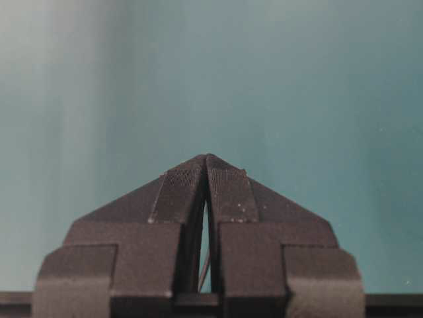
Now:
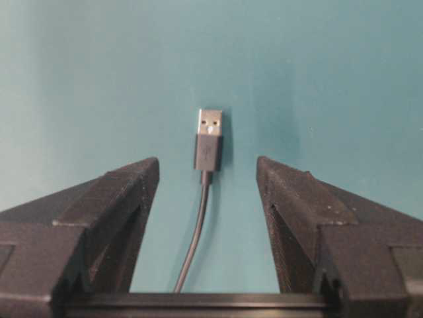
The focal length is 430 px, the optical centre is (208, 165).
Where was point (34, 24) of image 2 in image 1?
[88, 108]
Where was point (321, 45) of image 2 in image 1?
[295, 125]
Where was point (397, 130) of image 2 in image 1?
[355, 185]
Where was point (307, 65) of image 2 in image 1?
[285, 138]
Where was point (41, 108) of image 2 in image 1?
[86, 166]
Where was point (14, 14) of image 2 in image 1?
[76, 101]
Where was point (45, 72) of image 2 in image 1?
[93, 140]
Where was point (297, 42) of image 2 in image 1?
[278, 122]
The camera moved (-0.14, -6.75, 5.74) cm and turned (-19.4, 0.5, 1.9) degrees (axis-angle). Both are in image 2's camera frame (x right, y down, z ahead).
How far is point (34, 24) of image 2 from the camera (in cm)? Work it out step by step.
In image 1: (88, 108)
Lens distortion: small
With the camera's turn undone = (88, 108) rotated by (19.4, -0.5, -1.9) degrees = (66, -49)
Disparity in y = -49 - 24 = -73 px
Pixels from centre = -49 - 165 = -214 px
Depth = (focal length * move down - pixels from centre * move ahead) / disparity = (430 * (-6.75) - (-214) * 5.74) / (-73) = (-2902.5 - (-1228.36)) / (-73) = -1674.14 / (-73) = 22.9 cm
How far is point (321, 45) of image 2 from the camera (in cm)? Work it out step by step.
In image 1: (295, 125)
Lens distortion: small
With the camera's turn undone = (295, 125) rotated by (19.4, -0.5, -1.9) degrees = (295, -36)
Disparity in y = -36 - 45 = -81 px
Pixels from centre = -36 - 165 = -201 px
Depth = (focal length * move down - pixels from centre * move ahead) / disparity = (430 * (-6.75) - (-201) * 5.74) / (-81) = (-2902.5 - (-1153.74)) / (-81) = -1748.76 / (-81) = 21.6 cm
